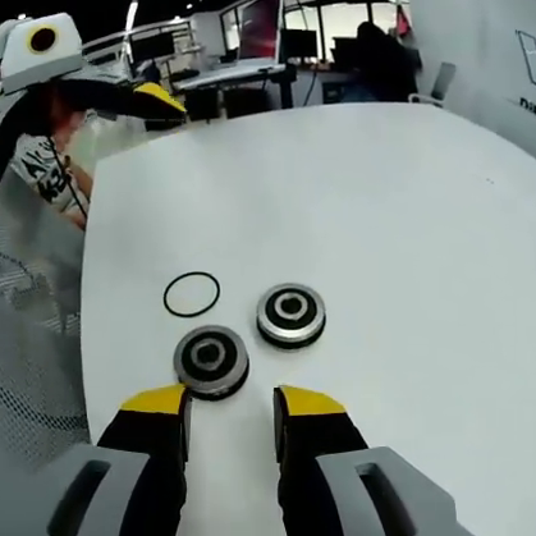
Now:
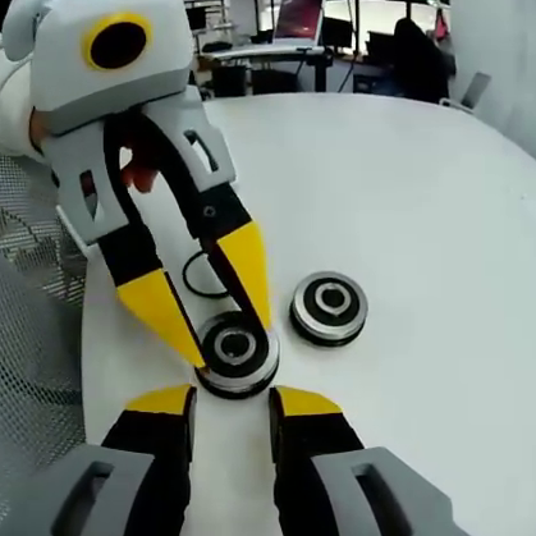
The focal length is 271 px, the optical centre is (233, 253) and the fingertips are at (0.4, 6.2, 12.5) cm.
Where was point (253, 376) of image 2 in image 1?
[225, 379]
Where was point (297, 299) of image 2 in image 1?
[260, 310]
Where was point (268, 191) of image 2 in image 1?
[234, 210]
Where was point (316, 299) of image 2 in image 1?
[276, 309]
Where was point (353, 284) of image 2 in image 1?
[310, 291]
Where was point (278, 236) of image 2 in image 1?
[244, 255]
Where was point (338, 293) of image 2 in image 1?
[296, 301]
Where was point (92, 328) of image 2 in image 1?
[89, 342]
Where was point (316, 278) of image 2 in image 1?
[276, 290]
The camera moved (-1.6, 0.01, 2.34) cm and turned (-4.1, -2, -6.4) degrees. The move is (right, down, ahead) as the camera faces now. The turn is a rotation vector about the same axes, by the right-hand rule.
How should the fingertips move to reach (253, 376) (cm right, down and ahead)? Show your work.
Match in image 1: (225, 379)
Lens distortion: too large to triangulate
Depth ≈ 11.3 cm
Right of the camera ≈ 0.9 cm
Down from the camera ≈ 5.6 cm
Offset = (right, down, depth) - fingertips = (0.9, 5.6, 11.3) - (0.4, 6.2, 12.5) = (0.5, -0.6, -1.2) cm
Would closing now pinch that exact spot? yes
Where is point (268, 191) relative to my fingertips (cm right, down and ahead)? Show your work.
Match in image 1: (234, 210)
Lens distortion: small
With the camera's turn undone = (234, 210) rotated by (4.1, 2, 6.4) degrees = (249, 191)
Shift in x = 249 - 268 = -19 px
Pixels from centre = 249 - 233 = 16 px
Depth = (focal length × move right - pixels from centre × move ahead) / shift = (271 × (-1.6) - 16 × 2.34) / (-19) = (-433.6 - 37.44) / (-19) = -471.04 / (-19) = 24.8 cm
Right of the camera = (x - centre x) × depth / focal length = (268 - 233) × 24.8 / 271 = 3.2 cm
Down from the camera = (y - centre y) × depth / focal length = (191 - 253) × 24.8 / 271 = -5.7 cm
Offset = (right, down, depth) - fingertips = (3.2, -5.7, 24.8) - (0.4, 6.2, 12.5) = (2.8, -11.9, 12.3) cm
Would closing now pinch that exact spot? no
